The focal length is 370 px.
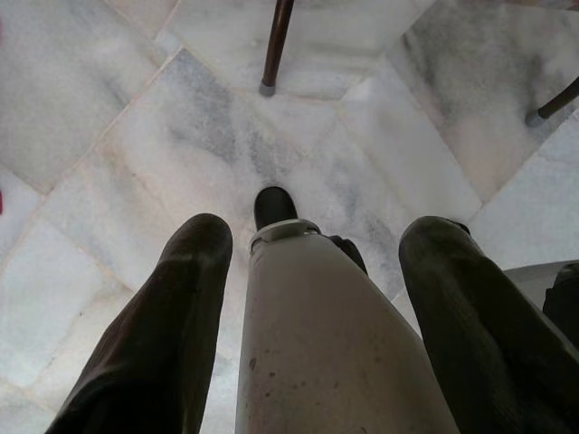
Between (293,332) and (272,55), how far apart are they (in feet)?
1.534

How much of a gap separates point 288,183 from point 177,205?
18.6cm

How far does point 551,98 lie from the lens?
2.063 feet

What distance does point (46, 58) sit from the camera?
0.573 meters

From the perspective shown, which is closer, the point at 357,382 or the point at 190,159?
the point at 357,382

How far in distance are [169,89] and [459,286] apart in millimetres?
606

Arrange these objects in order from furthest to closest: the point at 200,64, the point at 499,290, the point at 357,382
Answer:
the point at 200,64 > the point at 357,382 > the point at 499,290

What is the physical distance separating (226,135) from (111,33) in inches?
9.30

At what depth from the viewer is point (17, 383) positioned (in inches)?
24.17

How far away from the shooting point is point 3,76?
0.572 metres

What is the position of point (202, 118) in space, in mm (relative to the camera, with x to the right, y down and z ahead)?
(-146, -161, 597)

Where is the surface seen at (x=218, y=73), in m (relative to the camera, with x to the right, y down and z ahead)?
(-0.119, -0.232, 0.591)

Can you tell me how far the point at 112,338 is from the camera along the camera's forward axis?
0.197 ft

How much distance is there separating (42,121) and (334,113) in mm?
469

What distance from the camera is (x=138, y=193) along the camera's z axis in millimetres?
600

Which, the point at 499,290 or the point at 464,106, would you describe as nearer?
the point at 499,290

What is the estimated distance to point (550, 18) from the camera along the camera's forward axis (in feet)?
2.016

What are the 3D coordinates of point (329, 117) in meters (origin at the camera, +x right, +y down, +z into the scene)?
(0.062, -0.167, 0.611)

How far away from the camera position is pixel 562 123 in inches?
24.99

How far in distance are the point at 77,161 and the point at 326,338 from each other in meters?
0.609

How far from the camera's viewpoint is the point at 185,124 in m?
0.596

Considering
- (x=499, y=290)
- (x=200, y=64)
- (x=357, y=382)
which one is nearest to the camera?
(x=499, y=290)

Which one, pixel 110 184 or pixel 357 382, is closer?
pixel 357 382
